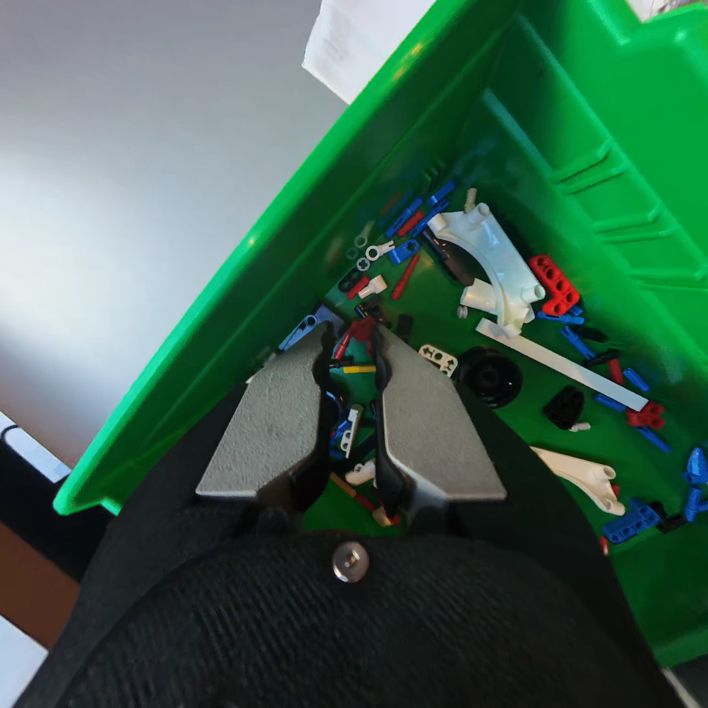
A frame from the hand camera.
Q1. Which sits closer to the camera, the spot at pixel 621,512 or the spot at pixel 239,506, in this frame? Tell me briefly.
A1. The spot at pixel 239,506, I think.

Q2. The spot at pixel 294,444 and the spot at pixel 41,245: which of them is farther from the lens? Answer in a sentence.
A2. The more distant is the spot at pixel 41,245.

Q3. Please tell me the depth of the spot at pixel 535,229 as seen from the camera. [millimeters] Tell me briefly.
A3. Approximately 136 millimetres.

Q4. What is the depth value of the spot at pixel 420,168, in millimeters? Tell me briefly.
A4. 120 millimetres.

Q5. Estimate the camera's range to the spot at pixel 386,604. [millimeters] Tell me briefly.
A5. Approximately 45 millimetres.

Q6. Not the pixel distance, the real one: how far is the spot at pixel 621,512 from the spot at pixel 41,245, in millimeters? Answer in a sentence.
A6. I get 392 millimetres.

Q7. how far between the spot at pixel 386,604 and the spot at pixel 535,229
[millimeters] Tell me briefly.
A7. ~152 millimetres

